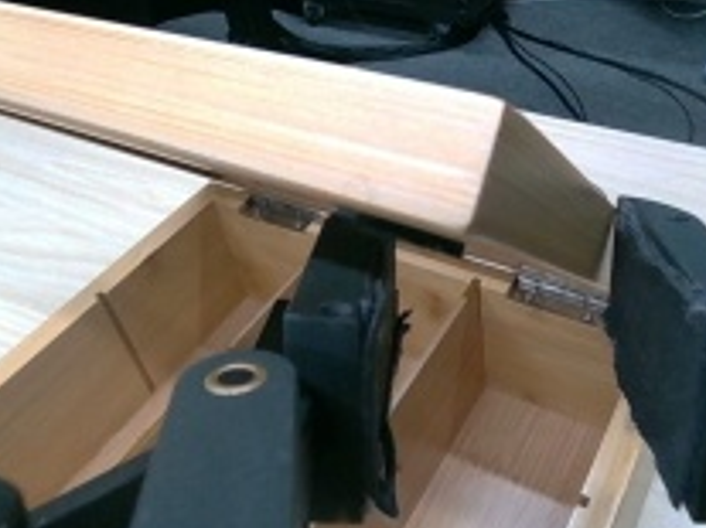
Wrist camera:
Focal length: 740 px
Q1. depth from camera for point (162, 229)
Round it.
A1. 34cm

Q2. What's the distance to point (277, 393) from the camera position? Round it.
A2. 7cm

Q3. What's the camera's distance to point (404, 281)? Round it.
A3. 31cm

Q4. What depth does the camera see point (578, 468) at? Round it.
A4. 31cm

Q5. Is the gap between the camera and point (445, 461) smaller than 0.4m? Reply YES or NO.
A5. YES

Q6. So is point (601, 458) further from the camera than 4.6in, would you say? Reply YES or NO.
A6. YES

